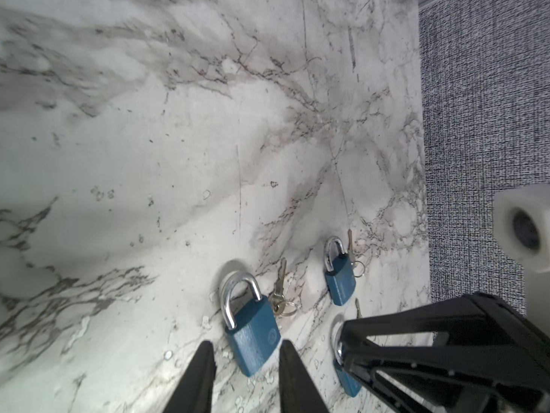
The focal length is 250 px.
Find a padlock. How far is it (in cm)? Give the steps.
Position in the image: (252, 331)
Edges: (225, 330), (273, 314)
Span in the image = √((273 − 225)² + (330 − 314)²) = 51 px
True span ≈ 3.6 cm
Depth = focal length × true span / span in the image = 250 × 3.6 / 51 = 17.6 cm
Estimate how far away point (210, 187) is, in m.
0.162
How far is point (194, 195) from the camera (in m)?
0.154
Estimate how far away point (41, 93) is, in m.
0.106
